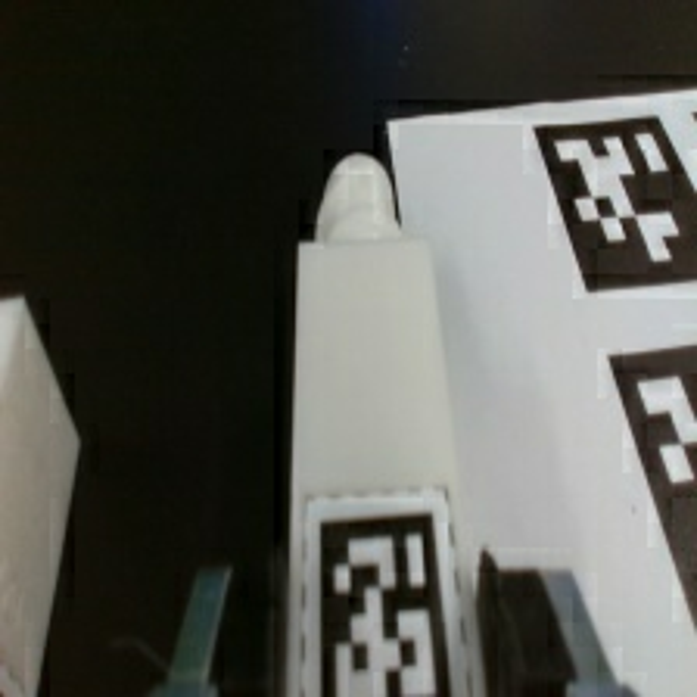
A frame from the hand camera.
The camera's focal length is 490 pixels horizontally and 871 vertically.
Along the viewing direction, how far away is point <636, 54>?
around 0.20 m
Who is nearer to the camera, point <32, 465> or point <630, 29>?
point <32, 465>
What's the straight distance from point <88, 508> over to point <32, 465>?
around 0.02 m
Point <14, 570> and point <533, 225>: how much farther off is the second one?
around 0.06 m
